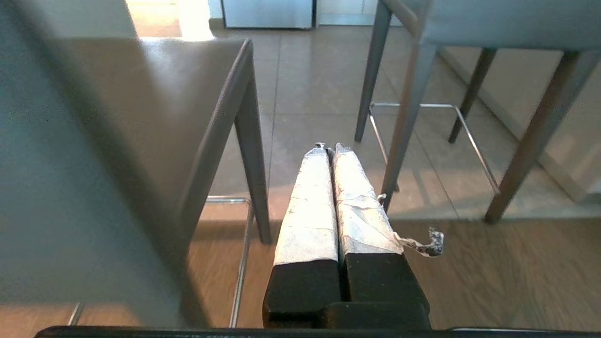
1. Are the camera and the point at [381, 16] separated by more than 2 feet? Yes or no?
Yes
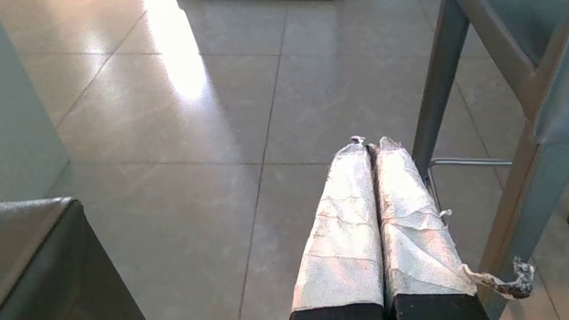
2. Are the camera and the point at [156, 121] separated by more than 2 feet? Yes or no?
Yes
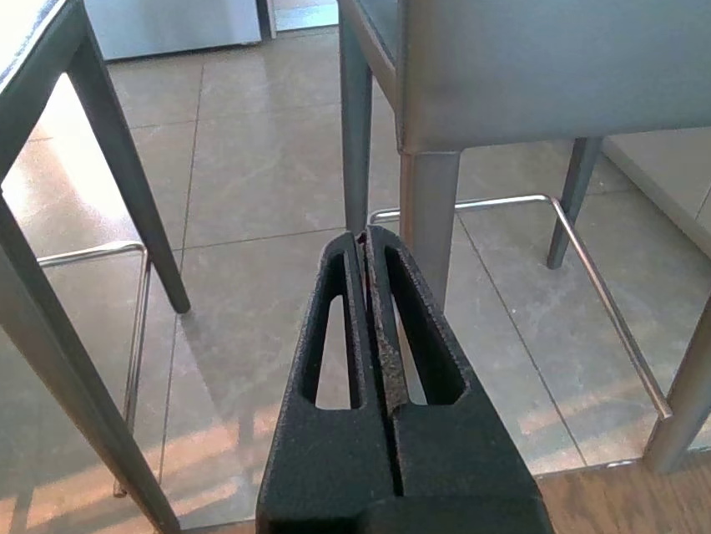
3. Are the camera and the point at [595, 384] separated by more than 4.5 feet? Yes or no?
No
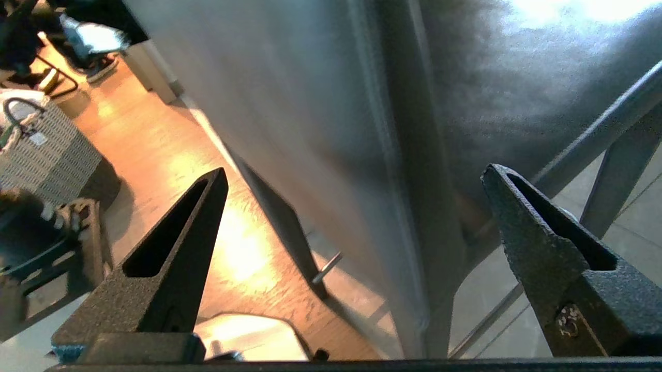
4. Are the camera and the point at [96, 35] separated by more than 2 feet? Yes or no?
No
